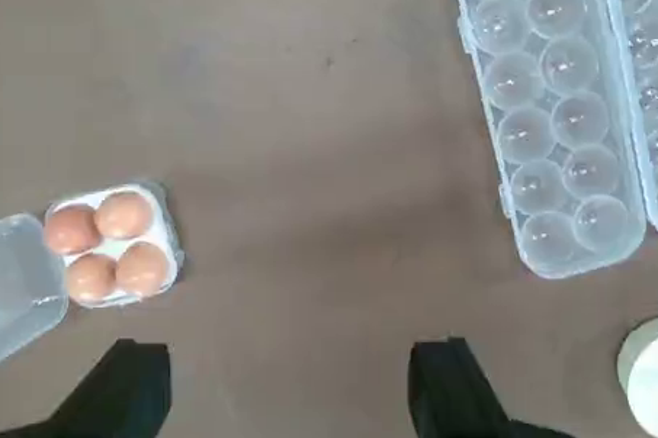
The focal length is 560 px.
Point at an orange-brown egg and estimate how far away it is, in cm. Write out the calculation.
Position in the image: (143, 266)
Opposite edges: (134, 295), (151, 244)
Apparent size = √((151 − 134)² + (295 − 244)²) = 54 px
True size ≈ 4.5 cm
Distance from the camera = focal length × true size / apparent size = 560 × 4.5 / 54 = 46.7 cm
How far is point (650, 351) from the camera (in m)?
0.50
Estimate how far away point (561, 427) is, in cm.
55.8
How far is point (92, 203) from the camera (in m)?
0.48
